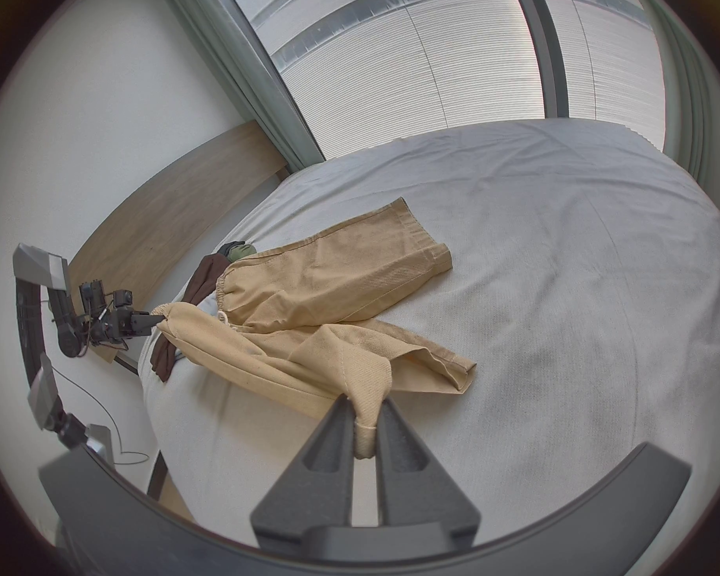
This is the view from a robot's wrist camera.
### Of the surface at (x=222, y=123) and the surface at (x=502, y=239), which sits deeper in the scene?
The surface at (x=222, y=123).

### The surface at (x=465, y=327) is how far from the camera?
Roughly 7.7 inches.

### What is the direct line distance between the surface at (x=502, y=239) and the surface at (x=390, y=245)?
Roughly 6.8 inches.

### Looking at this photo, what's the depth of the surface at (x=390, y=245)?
Roughly 13.0 inches.

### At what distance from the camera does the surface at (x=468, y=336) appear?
Roughly 7.4 inches.

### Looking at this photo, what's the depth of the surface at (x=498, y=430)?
Roughly 5.0 inches.

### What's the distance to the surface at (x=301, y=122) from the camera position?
Roughly 39.4 inches.

